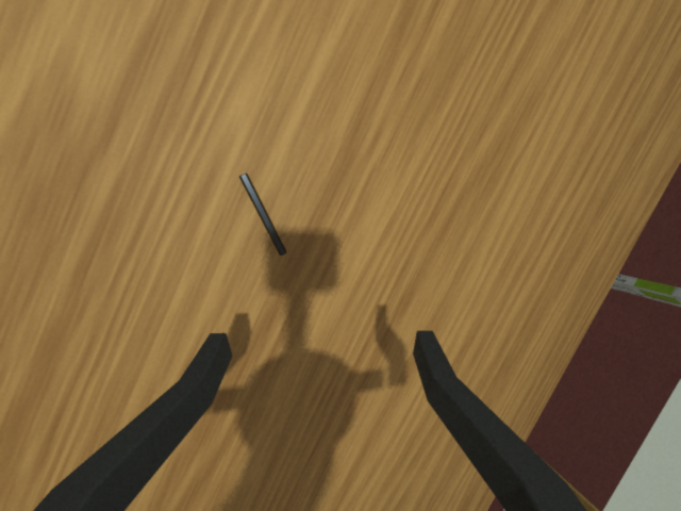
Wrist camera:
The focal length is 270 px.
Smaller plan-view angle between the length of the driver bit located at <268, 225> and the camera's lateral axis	67 deg
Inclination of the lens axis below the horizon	67 deg
